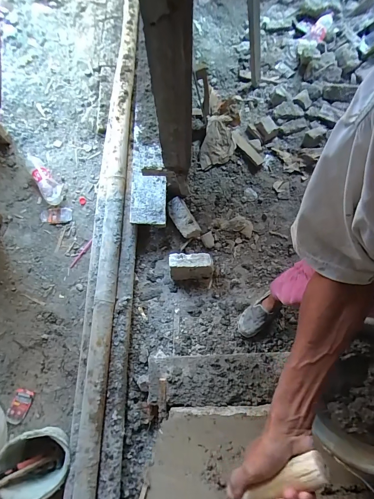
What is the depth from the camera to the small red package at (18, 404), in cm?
122.0
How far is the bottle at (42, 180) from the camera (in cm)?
148.0
